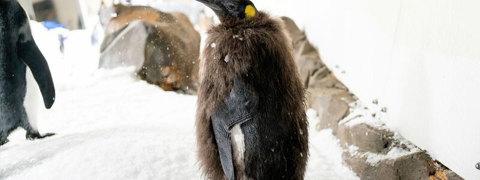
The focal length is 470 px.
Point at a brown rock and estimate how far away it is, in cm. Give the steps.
Position in the image: (153, 47)
Edges: (107, 24), (197, 69)
Apparent size = √((197 − 107)² + (69 − 24)²) = 101 px
True size ≈ 53.0 cm
Depth = focal length × true size / apparent size = 470 × 53.0 / 101 = 246.6 cm
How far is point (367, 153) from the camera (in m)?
1.547
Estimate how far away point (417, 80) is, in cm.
138.1
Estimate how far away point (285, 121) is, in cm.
116.4
